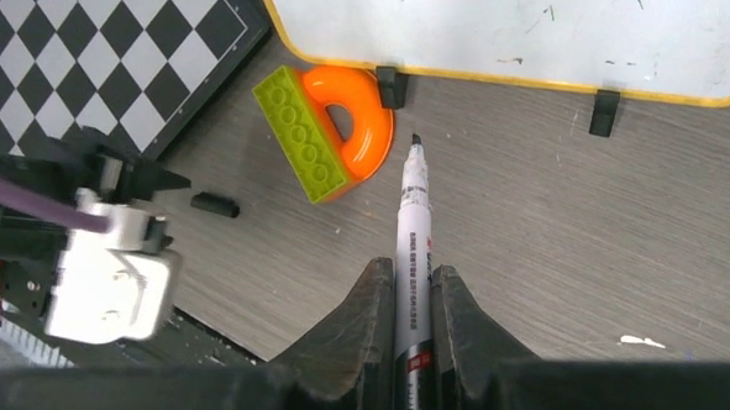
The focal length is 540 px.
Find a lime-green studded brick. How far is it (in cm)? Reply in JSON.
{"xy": [299, 133], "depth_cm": 38.3}
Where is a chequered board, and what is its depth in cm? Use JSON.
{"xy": [84, 26], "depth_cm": 45.4}
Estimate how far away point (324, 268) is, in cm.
41.7
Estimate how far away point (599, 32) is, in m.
0.288
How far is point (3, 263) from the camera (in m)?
0.516
